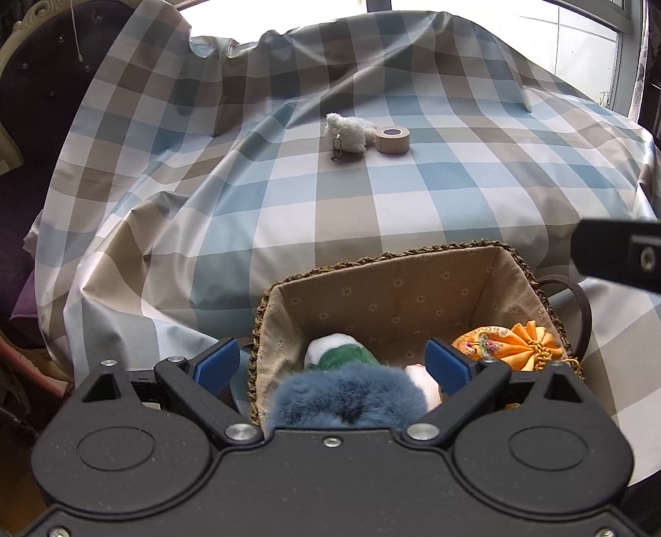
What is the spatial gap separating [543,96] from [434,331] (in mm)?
606

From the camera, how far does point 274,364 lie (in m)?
0.222

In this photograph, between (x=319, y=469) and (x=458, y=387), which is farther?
(x=458, y=387)

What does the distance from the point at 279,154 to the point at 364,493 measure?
44.5 centimetres

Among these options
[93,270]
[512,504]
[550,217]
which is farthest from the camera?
[550,217]

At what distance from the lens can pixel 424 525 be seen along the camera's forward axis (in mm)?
34

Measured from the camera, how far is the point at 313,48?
20.78 inches

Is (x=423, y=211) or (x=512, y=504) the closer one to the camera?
(x=512, y=504)

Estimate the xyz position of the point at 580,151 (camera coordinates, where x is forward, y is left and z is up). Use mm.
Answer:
(367, -417, 198)

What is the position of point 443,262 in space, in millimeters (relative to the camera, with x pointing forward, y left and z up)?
(260, -98, 6)

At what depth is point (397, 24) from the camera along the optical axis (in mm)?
502

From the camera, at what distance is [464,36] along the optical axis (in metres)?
0.505

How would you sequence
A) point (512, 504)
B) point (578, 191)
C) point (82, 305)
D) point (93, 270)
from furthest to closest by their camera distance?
point (578, 191) > point (93, 270) > point (82, 305) > point (512, 504)

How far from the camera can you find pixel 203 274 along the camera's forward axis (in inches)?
11.29

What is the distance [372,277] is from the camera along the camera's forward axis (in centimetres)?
26.2

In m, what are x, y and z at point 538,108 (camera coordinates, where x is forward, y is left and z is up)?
(0.484, -0.437, 0.342)

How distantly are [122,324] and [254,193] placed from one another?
22.6cm

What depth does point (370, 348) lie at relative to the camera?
298 mm

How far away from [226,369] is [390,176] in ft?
0.972

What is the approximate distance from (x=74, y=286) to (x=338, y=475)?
0.841 feet

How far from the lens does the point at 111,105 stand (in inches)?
16.41

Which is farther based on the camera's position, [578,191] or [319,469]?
[578,191]

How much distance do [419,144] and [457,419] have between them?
41.2 cm
